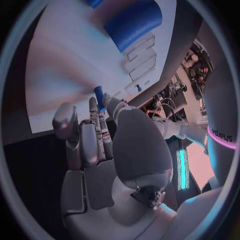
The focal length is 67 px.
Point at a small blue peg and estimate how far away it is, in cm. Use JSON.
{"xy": [99, 95], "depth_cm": 12.0}
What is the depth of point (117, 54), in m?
0.09
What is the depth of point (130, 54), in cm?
9.0
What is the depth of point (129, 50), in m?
0.09
